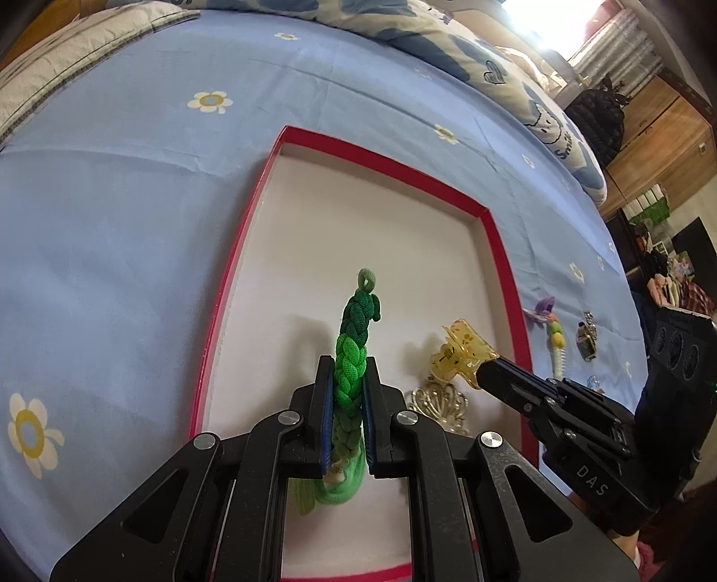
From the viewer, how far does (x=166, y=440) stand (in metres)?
0.096

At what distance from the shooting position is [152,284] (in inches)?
4.89

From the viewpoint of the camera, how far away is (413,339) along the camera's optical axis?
176 mm

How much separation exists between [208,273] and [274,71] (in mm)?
303

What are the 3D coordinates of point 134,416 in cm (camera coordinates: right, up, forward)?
(-10.0, -5.8, 9.3)

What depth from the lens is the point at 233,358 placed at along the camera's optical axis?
12.8 centimetres

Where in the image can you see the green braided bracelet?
(354, 354)

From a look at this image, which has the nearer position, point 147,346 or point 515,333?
point 147,346

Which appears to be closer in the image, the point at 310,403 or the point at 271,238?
the point at 310,403

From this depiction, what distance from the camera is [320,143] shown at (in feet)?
0.668

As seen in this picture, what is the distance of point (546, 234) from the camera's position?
0.359 metres

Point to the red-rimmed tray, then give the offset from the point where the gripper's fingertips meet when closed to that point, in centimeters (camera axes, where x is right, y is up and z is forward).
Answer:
(502, 251), offset (14.6, 7.6, 9.6)

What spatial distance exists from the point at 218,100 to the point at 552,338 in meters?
0.437

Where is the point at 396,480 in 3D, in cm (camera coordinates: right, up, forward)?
(2.9, -10.4, 12.9)

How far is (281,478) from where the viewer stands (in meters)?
0.060

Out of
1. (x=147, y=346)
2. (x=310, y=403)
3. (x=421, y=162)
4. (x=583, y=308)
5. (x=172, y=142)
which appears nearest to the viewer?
(x=310, y=403)

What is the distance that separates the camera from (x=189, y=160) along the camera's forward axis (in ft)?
0.544

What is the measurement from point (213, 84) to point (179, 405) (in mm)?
313

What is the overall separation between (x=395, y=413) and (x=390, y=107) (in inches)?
15.01
